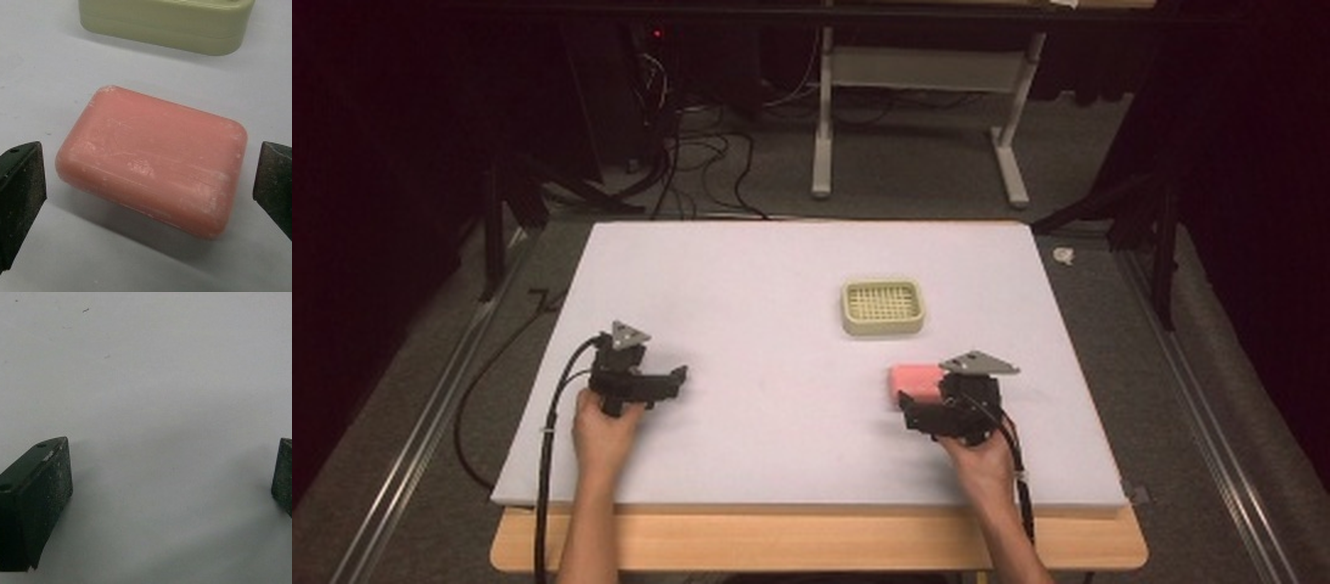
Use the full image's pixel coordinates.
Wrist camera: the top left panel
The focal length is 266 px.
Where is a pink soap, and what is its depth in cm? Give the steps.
Pixel: (152, 159)
Opposite edges: (77, 123), (236, 187)
Span in the image = √((236 − 77)² + (187 − 123)²) = 171 px
True span ≈ 7.5 cm
Distance = focal length × true span ÷ span in the image = 266 × 7.5 ÷ 171 = 11.7 cm
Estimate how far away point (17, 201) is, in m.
0.08
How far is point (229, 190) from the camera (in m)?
0.10
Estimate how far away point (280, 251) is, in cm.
11.7
